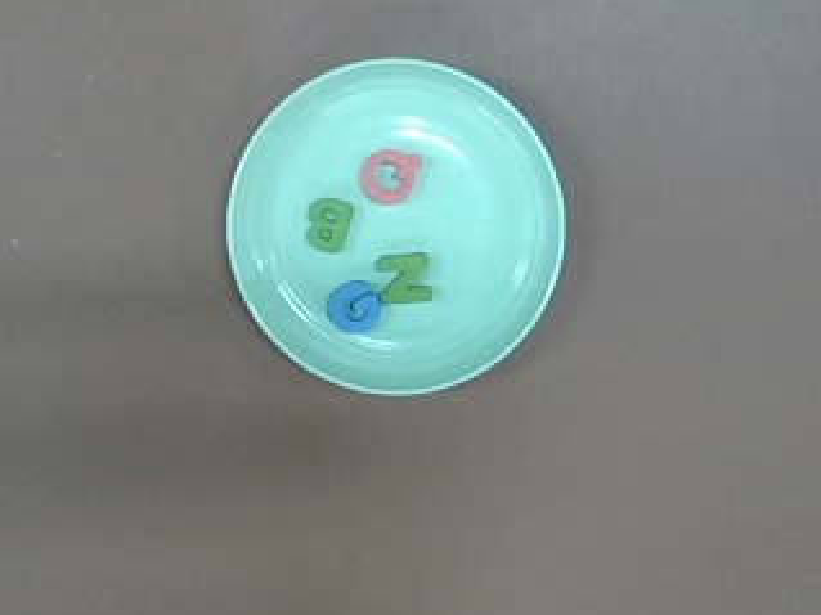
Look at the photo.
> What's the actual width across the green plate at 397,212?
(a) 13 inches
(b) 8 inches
b
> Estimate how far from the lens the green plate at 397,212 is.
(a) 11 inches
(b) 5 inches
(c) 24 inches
c
